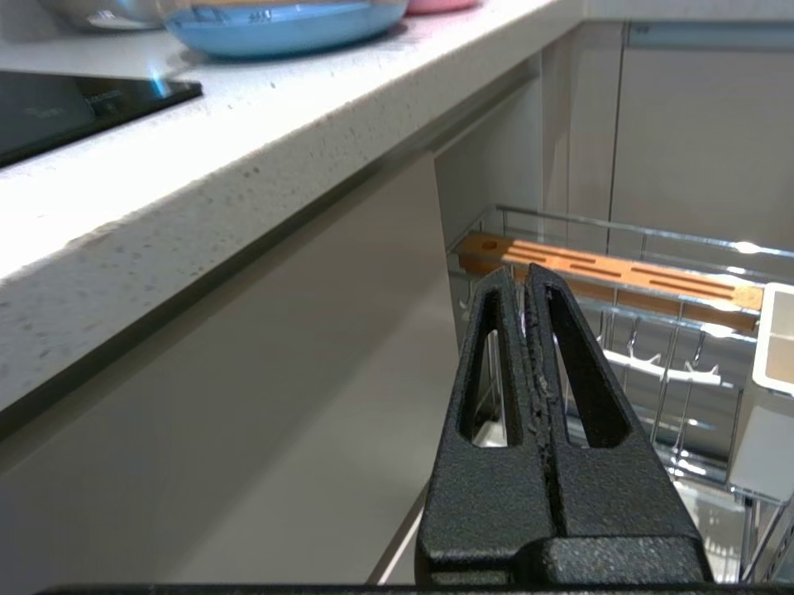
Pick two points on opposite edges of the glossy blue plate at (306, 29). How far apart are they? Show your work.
Actual size ≈ 16.0 cm
Opposite edges: (171, 33), (390, 27)
Size in pixels = √((390 - 171)² + (33 - 27)²) = 219 px
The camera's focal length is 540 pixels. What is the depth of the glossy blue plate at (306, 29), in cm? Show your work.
Depth = focal length · actual size / size in pixels = 540 · 16.0 / 219 = 39.5 cm
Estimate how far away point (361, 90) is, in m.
0.314
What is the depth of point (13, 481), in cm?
20.5
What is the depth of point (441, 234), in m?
0.488
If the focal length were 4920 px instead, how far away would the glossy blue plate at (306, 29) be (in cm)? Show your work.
Depth = focal length · actual size / size in pixels = 4920 · 16.0 / 219 = 359.5 cm
